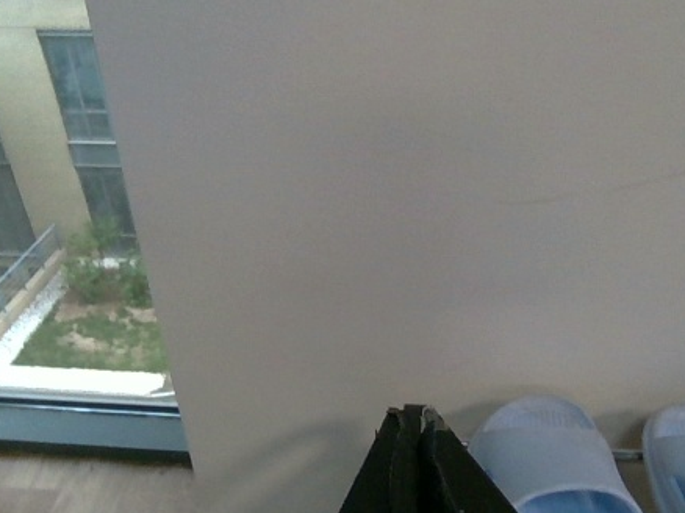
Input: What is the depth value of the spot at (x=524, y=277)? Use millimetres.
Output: Around 418 mm.
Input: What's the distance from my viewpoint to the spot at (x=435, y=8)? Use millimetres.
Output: Roughly 336 mm.
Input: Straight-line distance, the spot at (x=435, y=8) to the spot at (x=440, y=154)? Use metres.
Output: Around 0.08 m.
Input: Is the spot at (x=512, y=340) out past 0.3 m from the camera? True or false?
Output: True
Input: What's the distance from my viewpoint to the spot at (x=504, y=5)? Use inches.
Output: Roughly 13 in from the viewpoint.
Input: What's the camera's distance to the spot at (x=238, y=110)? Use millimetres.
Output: The depth is 373 mm.
